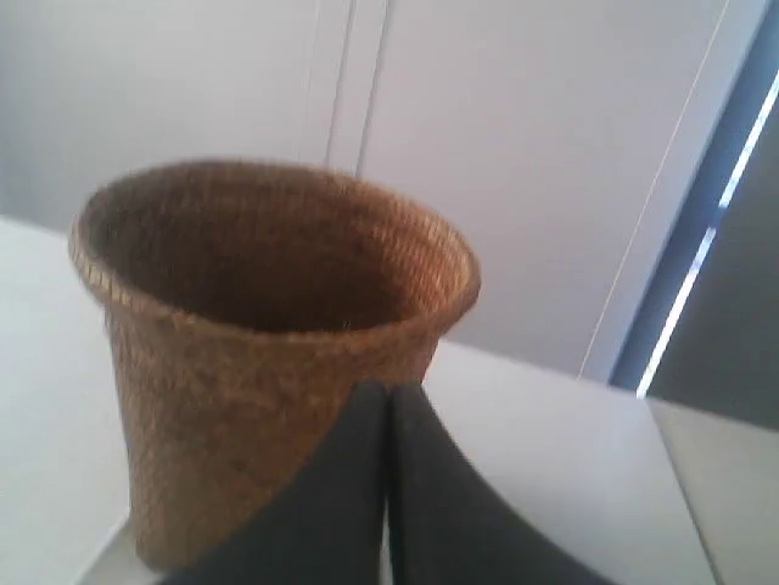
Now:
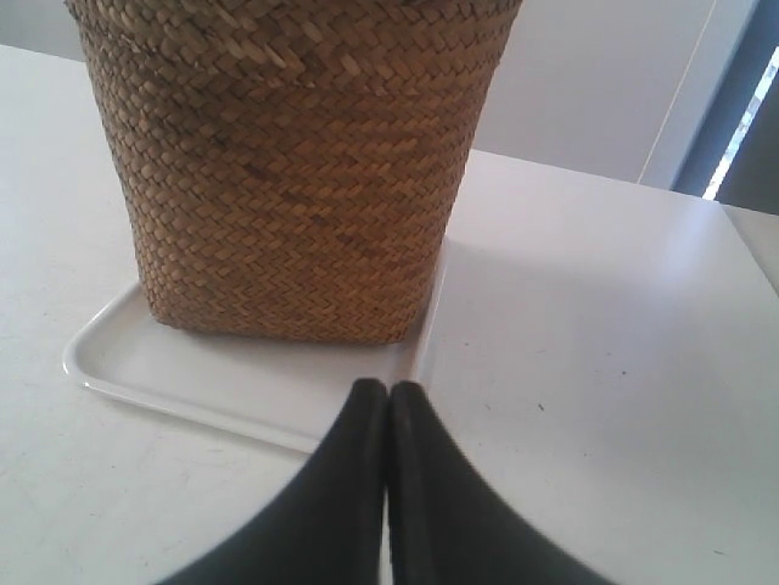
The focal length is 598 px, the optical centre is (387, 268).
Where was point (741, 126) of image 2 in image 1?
[671, 318]
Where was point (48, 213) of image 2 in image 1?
[49, 439]
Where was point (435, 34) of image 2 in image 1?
[377, 377]
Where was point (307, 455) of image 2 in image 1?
out of view
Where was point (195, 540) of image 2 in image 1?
out of view
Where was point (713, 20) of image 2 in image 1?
[638, 231]
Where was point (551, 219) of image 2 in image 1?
[497, 428]
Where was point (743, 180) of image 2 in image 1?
[676, 366]
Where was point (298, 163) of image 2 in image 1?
[271, 460]
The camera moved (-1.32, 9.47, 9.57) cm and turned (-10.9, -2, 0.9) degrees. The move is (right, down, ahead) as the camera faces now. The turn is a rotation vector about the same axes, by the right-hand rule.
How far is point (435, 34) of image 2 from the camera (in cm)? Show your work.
In image 1: (377, 377)
Lens distortion: small
With the camera's turn undone = (377, 377) rotated by (10.9, 2, -0.9) degrees = (399, 262)
Parallax in y = 262 - 34 = 228 px
Pixels from centre = 262 - 268 = -6 px
Depth = (focal length * move down - pixels from centre * move ahead) / parallax = (598 * 9.47 - (-6) * 9.57) / 228 = (5663.06 - (-57.42)) / 228 = 5720.48 / 228 = 25.1 cm
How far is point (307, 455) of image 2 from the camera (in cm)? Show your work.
In image 1: out of view, so can't triangulate
Estimated depth: about 31.8 cm
